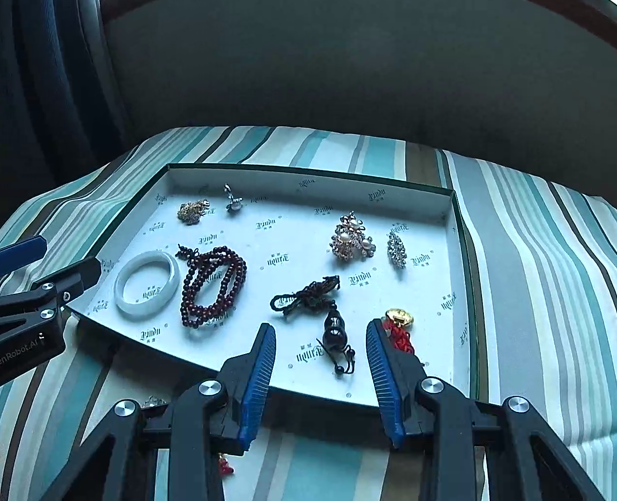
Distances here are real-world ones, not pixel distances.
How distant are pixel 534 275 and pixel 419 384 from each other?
9.75 inches

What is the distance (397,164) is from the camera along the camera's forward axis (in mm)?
386

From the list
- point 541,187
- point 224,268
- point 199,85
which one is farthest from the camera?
point 199,85

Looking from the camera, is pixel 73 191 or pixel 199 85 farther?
pixel 199 85

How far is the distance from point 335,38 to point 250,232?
1.686 ft

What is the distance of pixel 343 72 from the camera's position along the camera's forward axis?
0.57 metres

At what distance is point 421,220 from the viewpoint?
0.926 ft

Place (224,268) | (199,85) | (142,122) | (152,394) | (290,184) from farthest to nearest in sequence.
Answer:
(142,122) > (199,85) > (290,184) > (224,268) > (152,394)

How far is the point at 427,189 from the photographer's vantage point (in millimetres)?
268

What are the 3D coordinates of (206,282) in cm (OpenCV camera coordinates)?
(-8.8, 2.7, 24.3)

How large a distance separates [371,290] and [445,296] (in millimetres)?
62

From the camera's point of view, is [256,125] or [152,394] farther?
[256,125]

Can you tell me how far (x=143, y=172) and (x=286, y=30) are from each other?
436 mm

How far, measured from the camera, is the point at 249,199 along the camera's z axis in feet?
1.04

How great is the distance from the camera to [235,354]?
0.649ft

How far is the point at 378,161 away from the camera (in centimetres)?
39.2

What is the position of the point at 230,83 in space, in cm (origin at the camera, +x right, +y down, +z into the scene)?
(-20.1, -42.6, 64.6)

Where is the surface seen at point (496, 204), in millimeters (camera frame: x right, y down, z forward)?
(249, -64, 332)

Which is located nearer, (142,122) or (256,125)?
(256,125)

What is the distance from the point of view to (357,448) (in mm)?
150

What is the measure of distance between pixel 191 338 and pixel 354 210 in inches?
7.69

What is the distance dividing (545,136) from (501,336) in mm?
644

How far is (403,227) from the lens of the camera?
0.28m
